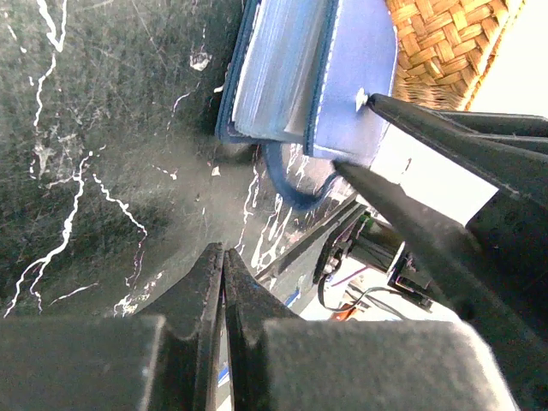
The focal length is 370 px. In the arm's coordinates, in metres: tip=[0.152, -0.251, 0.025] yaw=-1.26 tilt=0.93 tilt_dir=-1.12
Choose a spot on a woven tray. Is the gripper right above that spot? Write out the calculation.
Woven tray: at (452, 30)
Going straight down, the gripper lands at: (192, 235)
Gap right in the picture ≈ 0.155 m
Gap up in the picture ≈ 0.052 m
Picture right, in the arm's axes = (cos(yaw), sin(yaw)) = (cos(-1.26), sin(-1.26)) = (0.306, -0.952)
Picture up, in the arm's axes = (-sin(yaw), cos(yaw)) = (0.952, 0.306)
Move = gap right × picture right + gap up × picture up = 0.155 × (0.306, -0.952) + 0.052 × (0.952, 0.306) = (0.097, -0.132) m
Goal = tip + move = (0.152, -0.251) + (0.097, -0.132) = (0.249, -0.383) m
Distance to move = √(0.097² + (-0.132)²) = 0.164 m
Lined up (within 0.02 m)? 0.164 ≥ 0.02, so no
